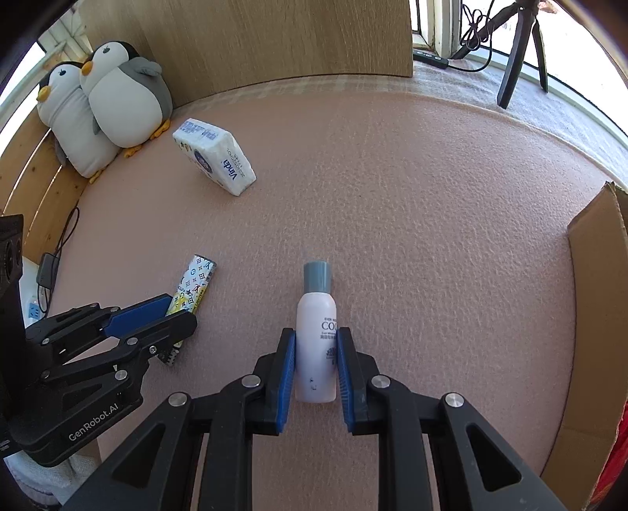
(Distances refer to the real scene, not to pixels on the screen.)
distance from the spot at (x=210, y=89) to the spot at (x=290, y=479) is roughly 46 centimeters
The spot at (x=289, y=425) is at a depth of 12 centimeters.
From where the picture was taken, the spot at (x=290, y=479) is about 11 centimeters away.
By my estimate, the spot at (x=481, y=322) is 11 centimeters from the camera.
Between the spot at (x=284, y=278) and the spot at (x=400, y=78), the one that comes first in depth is the spot at (x=284, y=278).
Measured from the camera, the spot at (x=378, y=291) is 13 centimeters away.
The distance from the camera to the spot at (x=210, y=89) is 27 centimeters.
